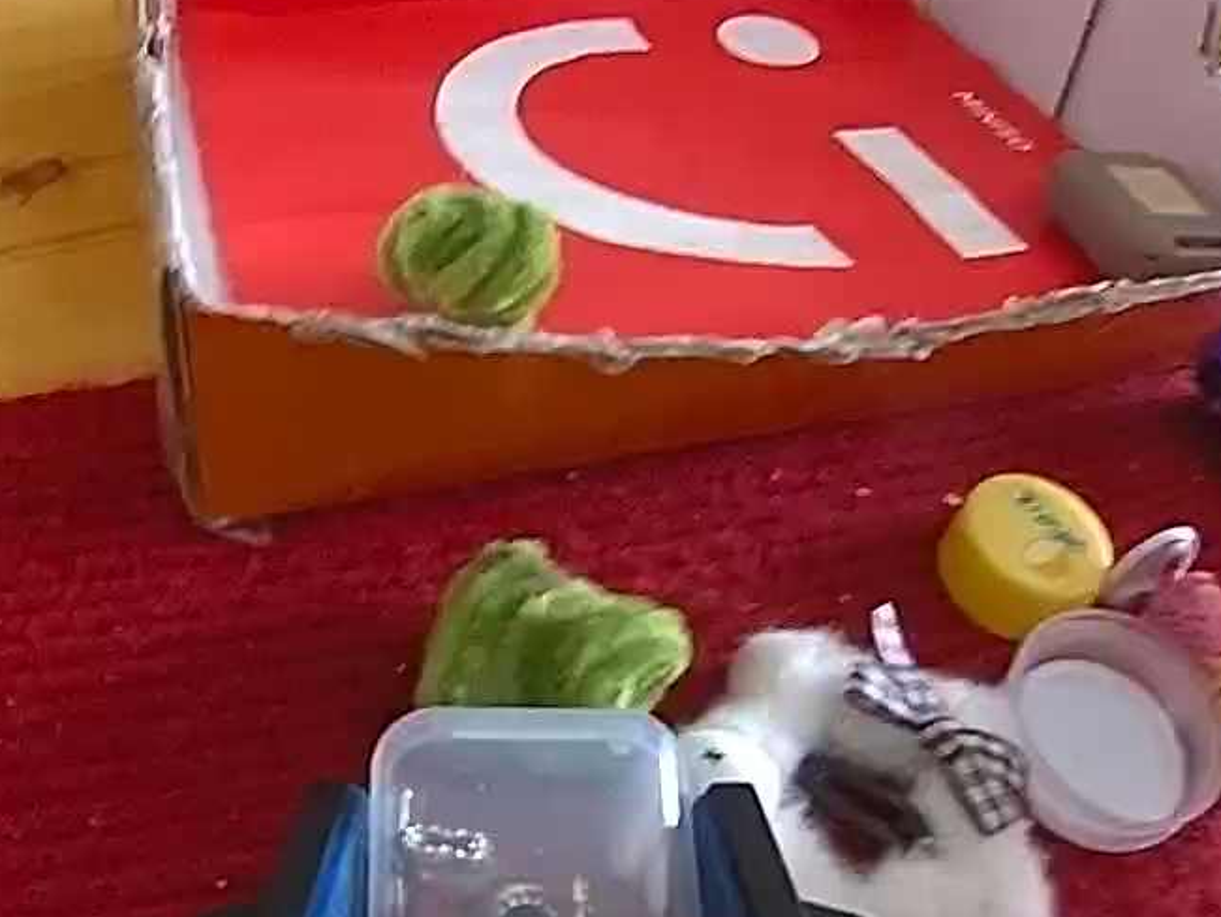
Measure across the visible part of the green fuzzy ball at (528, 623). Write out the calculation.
True size ≈ 3.4 cm
Edges: (432, 622), (688, 626)
Size in the image = √((688 − 432)² + (626 − 622)²) = 256 px
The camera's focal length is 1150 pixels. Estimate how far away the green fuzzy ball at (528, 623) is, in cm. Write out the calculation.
Distance = focal length × true size / size in the image = 1150 × 3.4 / 256 = 15.3 cm
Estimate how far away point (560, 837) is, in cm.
11.6
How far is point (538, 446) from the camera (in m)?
0.18
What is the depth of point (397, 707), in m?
0.16
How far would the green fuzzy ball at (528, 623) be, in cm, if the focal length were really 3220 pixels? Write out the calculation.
Distance = focal length × true size / size in the image = 3220 × 3.4 / 256 = 42.8 cm
